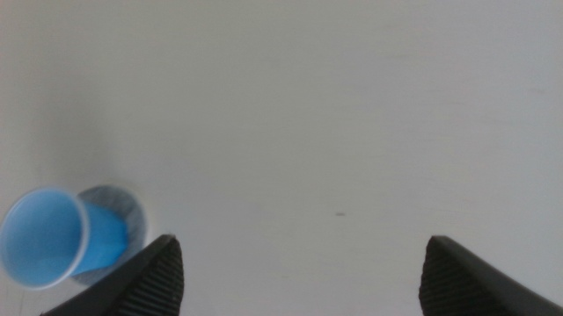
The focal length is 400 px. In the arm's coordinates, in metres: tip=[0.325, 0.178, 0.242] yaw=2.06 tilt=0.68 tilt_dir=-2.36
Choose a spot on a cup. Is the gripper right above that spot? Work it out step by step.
Cup: pixel (51, 239)
Going straight down, the gripper lands at: (351, 272)
Offset right in the picture ≈ -0.228 m
Offset up in the picture ≈ 0.024 m
Picture right, in the arm's axes = (cos(yaw), sin(yaw)) = (cos(2.06), sin(2.06)) = (-0.470, 0.883)
Picture up, in the arm's axes = (-sin(yaw), cos(yaw)) = (-0.883, -0.470)
Move = offset right × picture right + offset up × picture up = -0.228 × (-0.470, 0.883) + 0.024 × (-0.883, -0.470) = (0.086, -0.213) m
Goal = tip + move = (0.325, 0.178) + (0.086, -0.213) = (0.411, -0.035) m
Distance to move = √(0.086² + (-0.213)²) = 0.230 m
Lined up (within 0.02 m)? 0.230 ≥ 0.02, so no
